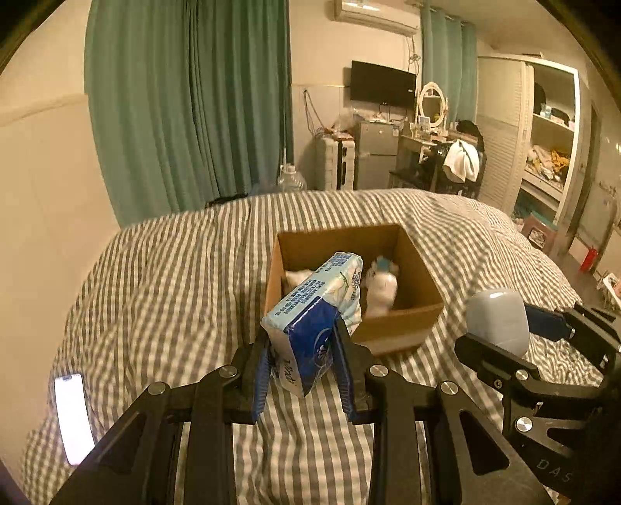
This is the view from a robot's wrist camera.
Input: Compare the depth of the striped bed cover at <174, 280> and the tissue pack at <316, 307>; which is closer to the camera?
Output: The tissue pack
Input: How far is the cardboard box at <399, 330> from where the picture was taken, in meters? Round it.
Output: 0.25 meters
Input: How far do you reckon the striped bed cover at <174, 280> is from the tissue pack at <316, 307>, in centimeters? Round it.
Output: 34 centimeters
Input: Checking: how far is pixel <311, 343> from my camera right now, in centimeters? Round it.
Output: 10 centimeters
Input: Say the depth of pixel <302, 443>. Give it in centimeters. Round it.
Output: 21 centimeters
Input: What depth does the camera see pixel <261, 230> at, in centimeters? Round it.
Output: 53 centimeters
